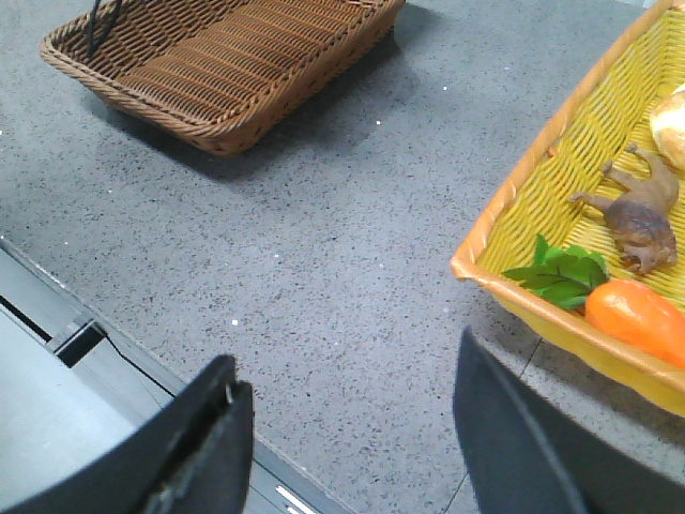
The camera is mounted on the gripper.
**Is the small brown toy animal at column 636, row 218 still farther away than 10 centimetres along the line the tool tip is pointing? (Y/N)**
Y

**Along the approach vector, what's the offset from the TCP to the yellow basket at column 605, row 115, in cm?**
roughly 34.3 centimetres

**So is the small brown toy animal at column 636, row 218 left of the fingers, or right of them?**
right

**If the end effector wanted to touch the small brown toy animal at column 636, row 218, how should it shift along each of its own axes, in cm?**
right: 19.4 centimetres / down: 3.8 centimetres / forward: 24.3 centimetres

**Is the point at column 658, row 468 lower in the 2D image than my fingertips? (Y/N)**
Y

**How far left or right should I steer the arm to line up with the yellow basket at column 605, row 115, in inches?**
right: 8.2 inches

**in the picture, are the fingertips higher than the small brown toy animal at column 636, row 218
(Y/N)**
N

